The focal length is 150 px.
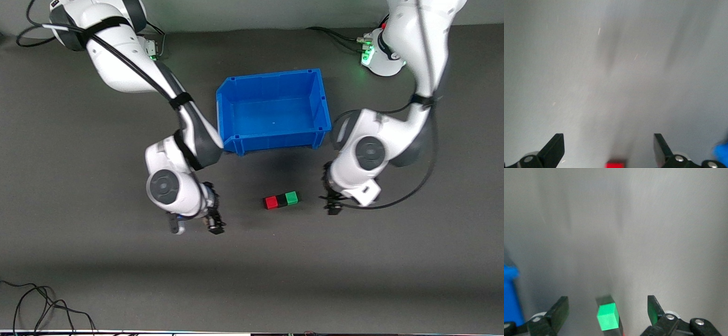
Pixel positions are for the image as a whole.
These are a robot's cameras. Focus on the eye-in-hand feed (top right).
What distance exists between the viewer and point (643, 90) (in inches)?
10.31

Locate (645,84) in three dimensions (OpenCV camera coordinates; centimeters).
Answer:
(5.1, 0.1, 25.9)

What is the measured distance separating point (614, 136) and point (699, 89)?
0.575 feet

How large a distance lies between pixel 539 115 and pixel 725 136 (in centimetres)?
35.2

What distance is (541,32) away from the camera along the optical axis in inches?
9.12

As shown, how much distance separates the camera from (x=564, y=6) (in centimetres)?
22.2

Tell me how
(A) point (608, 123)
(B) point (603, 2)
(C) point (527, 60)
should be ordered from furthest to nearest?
(A) point (608, 123) > (C) point (527, 60) > (B) point (603, 2)

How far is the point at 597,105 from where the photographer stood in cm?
26.9

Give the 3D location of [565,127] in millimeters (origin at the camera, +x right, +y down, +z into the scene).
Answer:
(-94, 80, 281)

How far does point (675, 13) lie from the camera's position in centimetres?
22.6

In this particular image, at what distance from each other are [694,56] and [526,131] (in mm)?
328

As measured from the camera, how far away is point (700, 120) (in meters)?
0.280

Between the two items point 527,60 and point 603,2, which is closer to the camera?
point 603,2

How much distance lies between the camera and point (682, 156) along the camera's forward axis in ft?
0.346

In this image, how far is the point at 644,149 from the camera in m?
0.298

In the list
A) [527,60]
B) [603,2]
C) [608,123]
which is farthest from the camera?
[608,123]

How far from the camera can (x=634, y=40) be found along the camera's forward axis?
238 mm

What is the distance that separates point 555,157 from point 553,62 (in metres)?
0.160

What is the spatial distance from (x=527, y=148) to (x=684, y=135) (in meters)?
0.307

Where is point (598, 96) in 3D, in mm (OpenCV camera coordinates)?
(-30, 22, 264)

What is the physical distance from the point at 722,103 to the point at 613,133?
20.3 cm

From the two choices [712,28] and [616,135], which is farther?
[616,135]

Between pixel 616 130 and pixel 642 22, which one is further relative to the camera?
pixel 616 130
